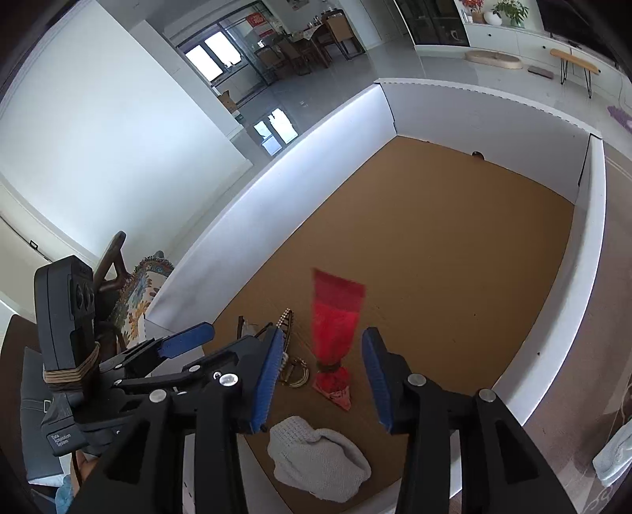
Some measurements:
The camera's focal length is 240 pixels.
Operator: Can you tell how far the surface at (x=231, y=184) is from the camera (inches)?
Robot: 70.4in
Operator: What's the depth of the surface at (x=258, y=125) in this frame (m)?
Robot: 2.414m
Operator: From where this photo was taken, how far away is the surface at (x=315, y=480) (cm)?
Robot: 13.6cm
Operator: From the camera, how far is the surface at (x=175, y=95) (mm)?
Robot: 1138mm
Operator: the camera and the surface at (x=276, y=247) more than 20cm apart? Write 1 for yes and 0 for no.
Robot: 1
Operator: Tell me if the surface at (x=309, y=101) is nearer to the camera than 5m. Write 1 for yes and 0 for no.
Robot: 1
